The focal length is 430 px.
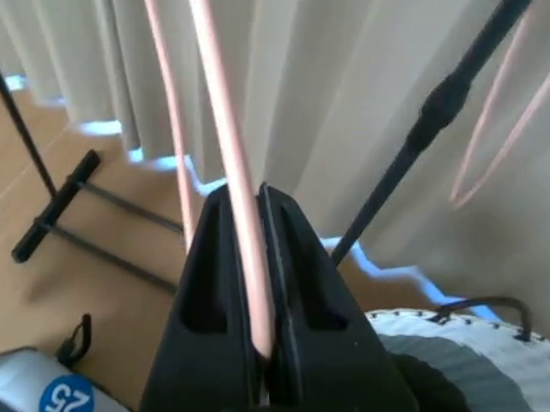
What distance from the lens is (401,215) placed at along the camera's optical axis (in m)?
1.11

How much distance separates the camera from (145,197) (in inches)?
46.91

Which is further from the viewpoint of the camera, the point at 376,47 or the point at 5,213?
the point at 5,213

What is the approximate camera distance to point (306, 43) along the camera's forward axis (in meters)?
0.77

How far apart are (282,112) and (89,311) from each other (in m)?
0.69

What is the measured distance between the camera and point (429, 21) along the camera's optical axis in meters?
0.66

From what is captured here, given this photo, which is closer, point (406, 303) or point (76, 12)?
point (76, 12)

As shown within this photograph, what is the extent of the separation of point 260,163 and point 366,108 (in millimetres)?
359

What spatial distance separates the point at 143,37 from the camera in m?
0.84

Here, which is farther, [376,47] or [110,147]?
[110,147]

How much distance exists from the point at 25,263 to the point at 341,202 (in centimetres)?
85.1

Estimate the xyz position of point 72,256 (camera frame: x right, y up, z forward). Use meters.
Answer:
(-0.542, -0.135, 1.090)

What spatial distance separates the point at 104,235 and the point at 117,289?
0.516 ft

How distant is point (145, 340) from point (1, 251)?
47.1cm

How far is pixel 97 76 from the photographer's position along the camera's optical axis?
103.1 cm

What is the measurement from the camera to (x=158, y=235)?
114.4 cm

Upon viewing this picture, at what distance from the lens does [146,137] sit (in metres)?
1.15

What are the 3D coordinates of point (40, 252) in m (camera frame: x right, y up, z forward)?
(-0.634, -0.126, 1.085)

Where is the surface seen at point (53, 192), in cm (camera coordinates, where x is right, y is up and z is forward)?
(-60.3, 3.9, 110.2)

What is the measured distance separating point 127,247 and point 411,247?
0.74 metres

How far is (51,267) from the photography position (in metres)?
1.07
